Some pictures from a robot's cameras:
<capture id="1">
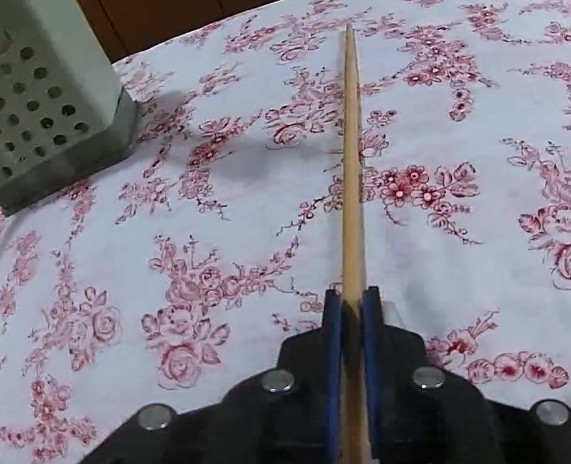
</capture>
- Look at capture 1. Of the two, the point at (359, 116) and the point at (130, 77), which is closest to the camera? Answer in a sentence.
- I'd say the point at (359, 116).
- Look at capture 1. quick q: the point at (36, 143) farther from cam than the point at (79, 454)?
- Yes.
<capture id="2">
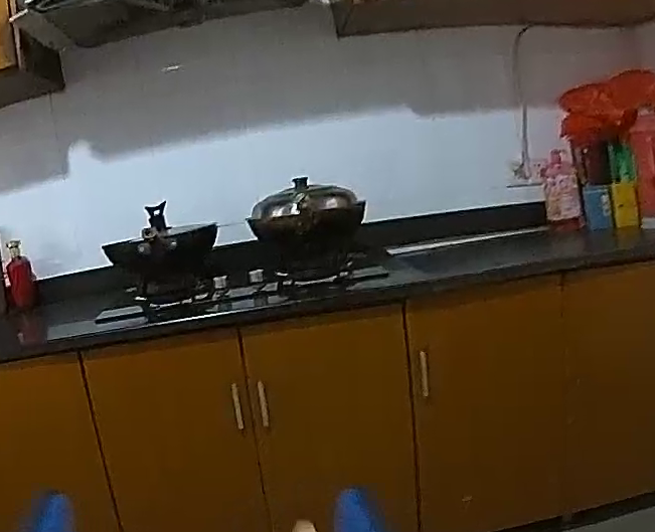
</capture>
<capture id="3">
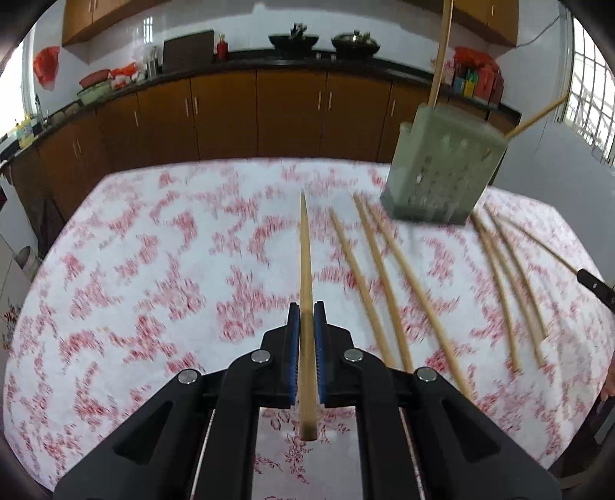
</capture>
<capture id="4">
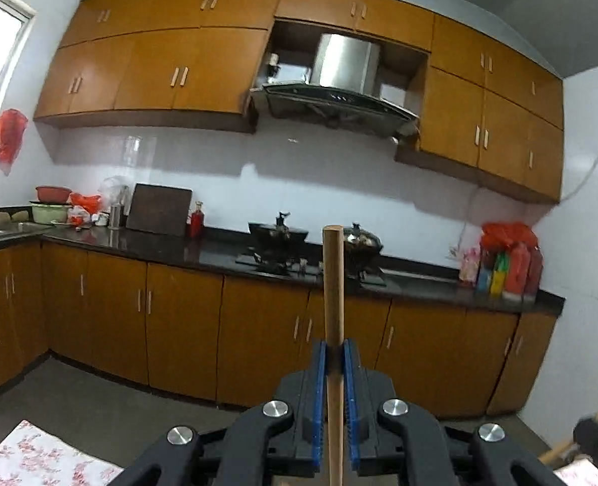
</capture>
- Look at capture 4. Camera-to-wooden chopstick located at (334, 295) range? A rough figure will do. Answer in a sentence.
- The camera is 10 centimeters from the wooden chopstick located at (334, 295).
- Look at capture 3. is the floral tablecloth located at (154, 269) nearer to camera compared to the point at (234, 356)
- No.
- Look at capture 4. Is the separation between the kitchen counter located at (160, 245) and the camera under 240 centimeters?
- Yes.
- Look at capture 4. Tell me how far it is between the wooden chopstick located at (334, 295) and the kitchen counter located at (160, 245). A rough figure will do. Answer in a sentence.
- The distance is about 155 centimeters.
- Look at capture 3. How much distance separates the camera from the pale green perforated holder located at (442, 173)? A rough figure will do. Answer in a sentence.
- I'd estimate 22 centimeters.
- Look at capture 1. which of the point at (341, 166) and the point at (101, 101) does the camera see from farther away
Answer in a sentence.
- The point at (101, 101) is farther.
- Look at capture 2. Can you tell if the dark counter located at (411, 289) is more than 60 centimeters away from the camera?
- Yes.
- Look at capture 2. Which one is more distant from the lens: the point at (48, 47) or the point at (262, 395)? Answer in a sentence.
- My answer is the point at (48, 47).
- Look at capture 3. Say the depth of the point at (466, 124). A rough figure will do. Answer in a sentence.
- That's 17 centimeters.
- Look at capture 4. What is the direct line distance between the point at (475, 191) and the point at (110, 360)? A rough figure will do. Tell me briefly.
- Approximately 245 centimeters.
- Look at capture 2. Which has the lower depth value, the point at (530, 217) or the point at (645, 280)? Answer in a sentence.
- It's the point at (645, 280).
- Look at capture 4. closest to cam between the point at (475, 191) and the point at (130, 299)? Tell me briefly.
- The point at (130, 299), it seems.
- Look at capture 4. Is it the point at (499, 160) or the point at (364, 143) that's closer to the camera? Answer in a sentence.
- The point at (499, 160) is nearer.
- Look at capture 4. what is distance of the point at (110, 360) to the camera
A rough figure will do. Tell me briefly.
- About 133 centimeters from the camera.
